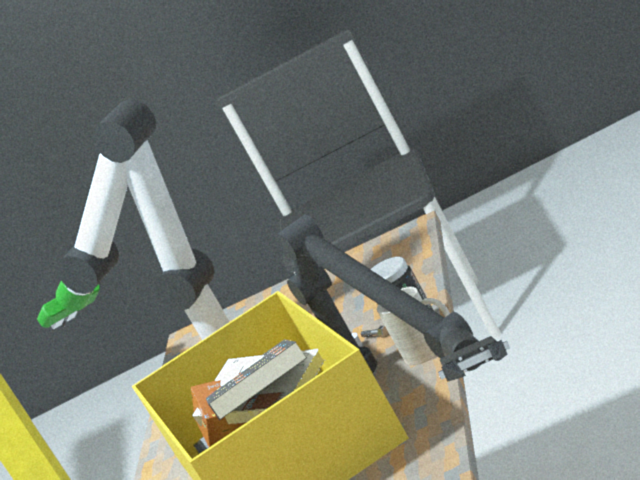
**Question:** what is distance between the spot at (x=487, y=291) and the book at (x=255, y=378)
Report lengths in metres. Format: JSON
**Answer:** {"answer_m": 2.17}

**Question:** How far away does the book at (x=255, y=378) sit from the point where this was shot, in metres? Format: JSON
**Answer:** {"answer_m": 2.30}

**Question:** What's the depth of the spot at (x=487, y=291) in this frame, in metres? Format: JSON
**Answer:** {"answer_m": 4.40}

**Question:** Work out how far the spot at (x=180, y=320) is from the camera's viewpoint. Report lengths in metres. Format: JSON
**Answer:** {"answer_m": 5.19}

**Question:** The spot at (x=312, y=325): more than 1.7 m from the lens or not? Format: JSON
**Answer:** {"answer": true}

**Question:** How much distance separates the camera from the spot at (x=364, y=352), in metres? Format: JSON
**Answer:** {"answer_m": 2.59}

